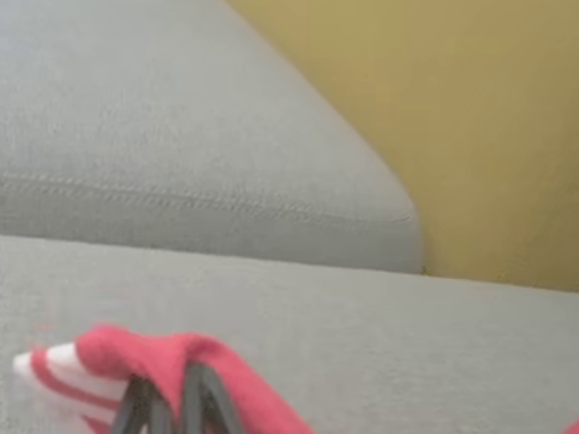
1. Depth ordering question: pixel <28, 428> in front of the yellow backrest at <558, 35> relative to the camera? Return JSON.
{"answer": true}
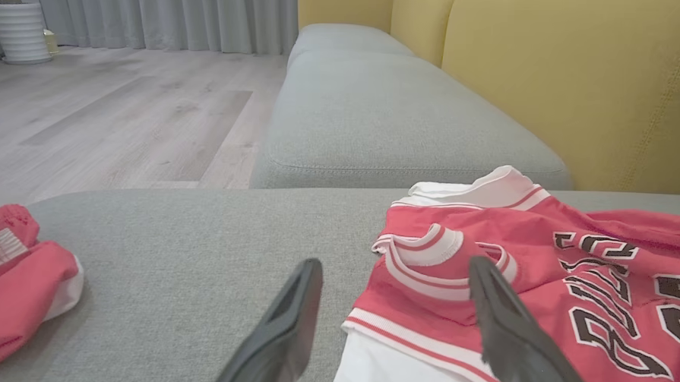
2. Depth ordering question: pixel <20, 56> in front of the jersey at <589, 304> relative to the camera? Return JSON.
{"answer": false}
